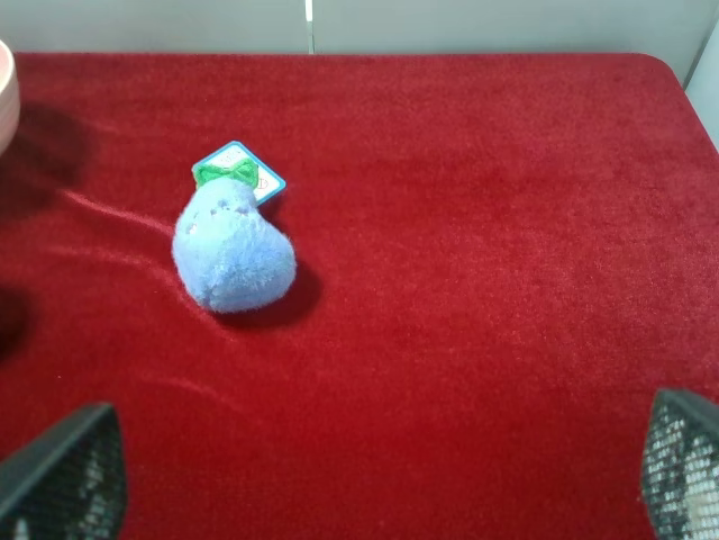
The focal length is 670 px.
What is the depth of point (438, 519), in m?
0.32
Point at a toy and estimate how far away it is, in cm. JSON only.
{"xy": [233, 253], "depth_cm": 37.1}
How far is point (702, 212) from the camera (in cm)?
44.5
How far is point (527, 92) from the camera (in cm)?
53.6
